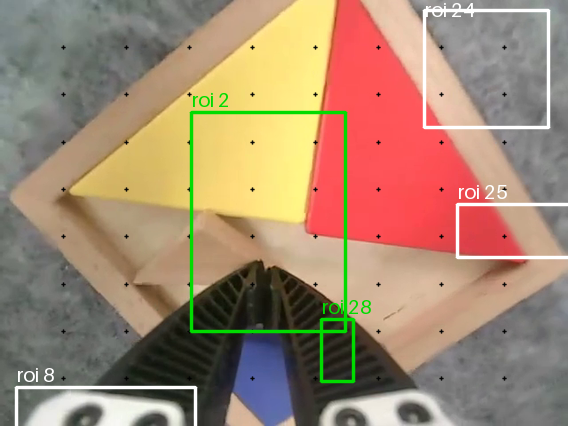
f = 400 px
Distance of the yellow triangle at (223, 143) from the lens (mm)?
116 mm.

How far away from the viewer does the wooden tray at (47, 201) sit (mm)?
119 mm.

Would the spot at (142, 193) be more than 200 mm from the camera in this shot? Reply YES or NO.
NO.

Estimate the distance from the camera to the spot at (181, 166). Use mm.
117 mm.

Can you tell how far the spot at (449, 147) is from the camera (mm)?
120 mm.

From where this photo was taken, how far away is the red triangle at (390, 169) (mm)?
121 mm.

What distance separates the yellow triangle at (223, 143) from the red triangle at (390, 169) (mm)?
51 mm.

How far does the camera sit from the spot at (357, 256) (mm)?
131 mm.

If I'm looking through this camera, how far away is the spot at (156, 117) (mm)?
115 mm.

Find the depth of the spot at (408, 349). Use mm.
134 mm.

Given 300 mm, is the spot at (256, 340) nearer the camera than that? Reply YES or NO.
YES.

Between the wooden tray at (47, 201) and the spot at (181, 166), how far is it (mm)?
42 mm.

